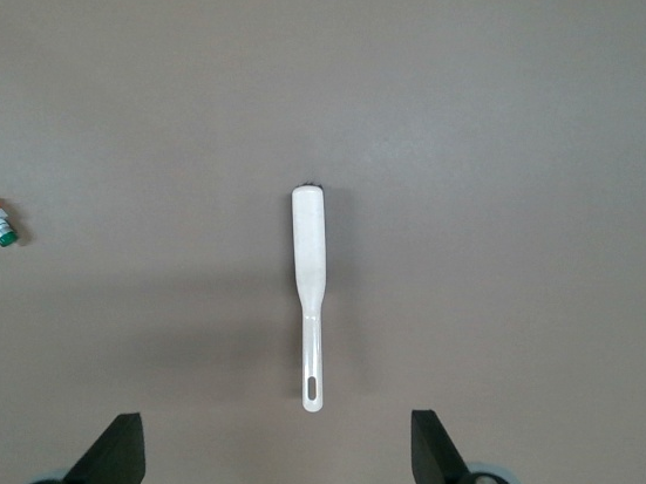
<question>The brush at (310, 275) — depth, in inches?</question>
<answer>Close to 22.0 in.</answer>
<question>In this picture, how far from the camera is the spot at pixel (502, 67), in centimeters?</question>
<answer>Roughly 58.0 cm from the viewpoint.</answer>
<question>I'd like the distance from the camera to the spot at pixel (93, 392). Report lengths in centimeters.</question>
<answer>I'd estimate 63.5 cm.</answer>
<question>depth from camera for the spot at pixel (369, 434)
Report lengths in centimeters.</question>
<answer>Its depth is about 63.0 cm.</answer>
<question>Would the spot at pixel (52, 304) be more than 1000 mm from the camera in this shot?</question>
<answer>no</answer>
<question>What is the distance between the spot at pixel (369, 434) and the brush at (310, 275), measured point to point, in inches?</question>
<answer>roughly 9.9 in</answer>
